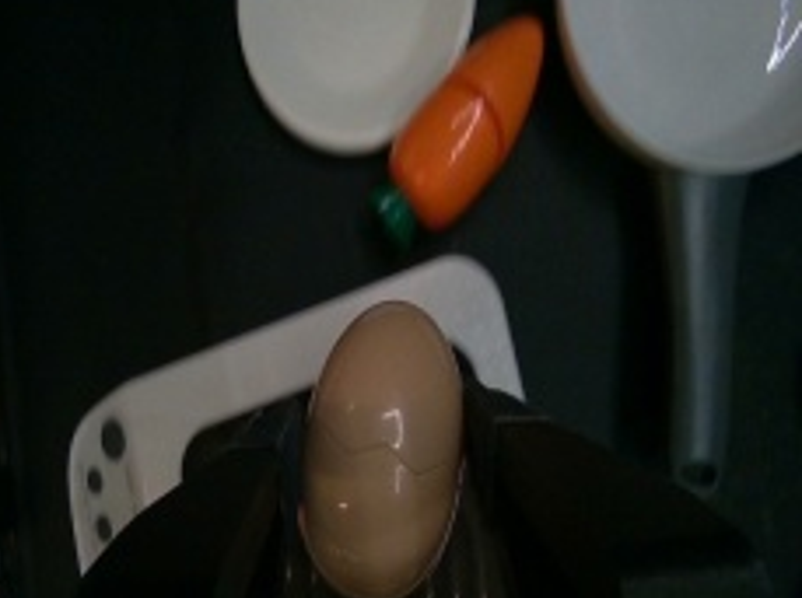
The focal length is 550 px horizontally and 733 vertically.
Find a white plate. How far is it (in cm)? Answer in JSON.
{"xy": [355, 8], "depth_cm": 24.5}
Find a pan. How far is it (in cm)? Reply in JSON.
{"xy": [695, 29], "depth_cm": 23.2}
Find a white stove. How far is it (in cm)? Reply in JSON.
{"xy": [239, 393], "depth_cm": 21.6}
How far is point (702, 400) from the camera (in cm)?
21.2
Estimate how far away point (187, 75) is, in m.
0.257
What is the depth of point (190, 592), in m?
0.073
